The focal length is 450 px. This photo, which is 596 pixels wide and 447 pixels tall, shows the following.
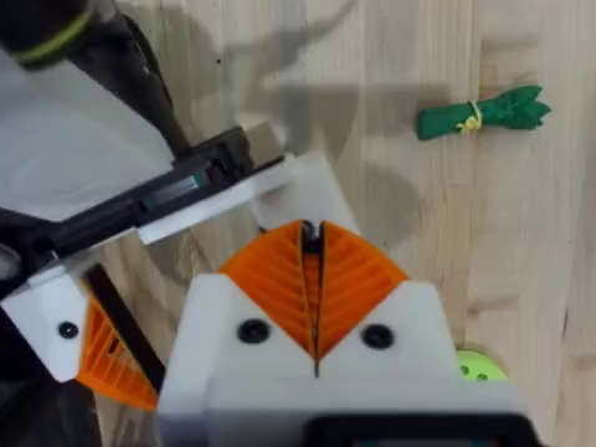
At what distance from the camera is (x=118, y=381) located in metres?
0.24

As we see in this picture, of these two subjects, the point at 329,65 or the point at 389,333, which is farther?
the point at 329,65

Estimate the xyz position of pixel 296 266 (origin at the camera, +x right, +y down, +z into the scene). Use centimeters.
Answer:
(-0.1, 1.5, 15.9)

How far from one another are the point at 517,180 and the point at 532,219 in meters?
0.04

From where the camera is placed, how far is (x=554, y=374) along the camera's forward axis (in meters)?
0.43

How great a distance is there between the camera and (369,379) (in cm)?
10.9

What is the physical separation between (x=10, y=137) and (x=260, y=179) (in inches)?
3.51

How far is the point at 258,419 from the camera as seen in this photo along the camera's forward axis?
101mm

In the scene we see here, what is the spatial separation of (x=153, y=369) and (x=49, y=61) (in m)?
0.19

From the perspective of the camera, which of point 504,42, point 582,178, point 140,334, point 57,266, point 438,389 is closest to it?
point 438,389

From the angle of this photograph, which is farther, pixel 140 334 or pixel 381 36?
pixel 381 36

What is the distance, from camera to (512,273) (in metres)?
0.40

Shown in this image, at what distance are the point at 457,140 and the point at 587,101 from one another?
0.11 metres

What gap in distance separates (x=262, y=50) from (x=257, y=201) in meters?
0.20

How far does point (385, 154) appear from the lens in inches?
14.93

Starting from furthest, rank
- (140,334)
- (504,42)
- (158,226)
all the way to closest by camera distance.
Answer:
(504,42), (140,334), (158,226)

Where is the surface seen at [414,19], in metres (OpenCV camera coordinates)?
(0.091, -0.160, 0.351)

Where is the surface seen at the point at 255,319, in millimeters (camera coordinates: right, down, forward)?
(-12, 28, 131)

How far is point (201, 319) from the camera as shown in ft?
0.43

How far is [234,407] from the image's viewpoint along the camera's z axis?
0.333 feet

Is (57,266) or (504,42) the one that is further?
(504,42)

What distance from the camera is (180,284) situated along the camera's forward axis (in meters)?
0.42

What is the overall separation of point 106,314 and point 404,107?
26.9 centimetres
